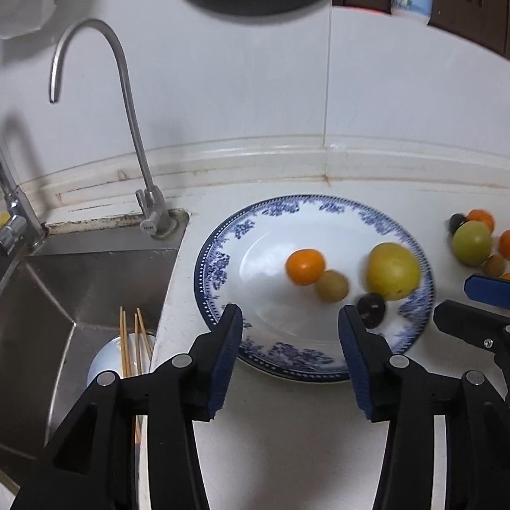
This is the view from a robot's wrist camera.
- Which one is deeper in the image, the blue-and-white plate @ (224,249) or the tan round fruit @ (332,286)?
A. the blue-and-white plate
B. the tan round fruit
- A.
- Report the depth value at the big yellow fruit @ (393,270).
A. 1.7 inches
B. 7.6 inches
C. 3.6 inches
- B.
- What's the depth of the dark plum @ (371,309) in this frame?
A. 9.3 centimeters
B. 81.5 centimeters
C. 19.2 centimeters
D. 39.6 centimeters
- C.
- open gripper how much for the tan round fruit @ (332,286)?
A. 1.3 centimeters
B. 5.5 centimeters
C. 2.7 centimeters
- C.
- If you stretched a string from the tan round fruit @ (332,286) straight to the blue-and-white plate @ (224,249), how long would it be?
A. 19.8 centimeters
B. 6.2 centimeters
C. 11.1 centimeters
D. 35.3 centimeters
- C.
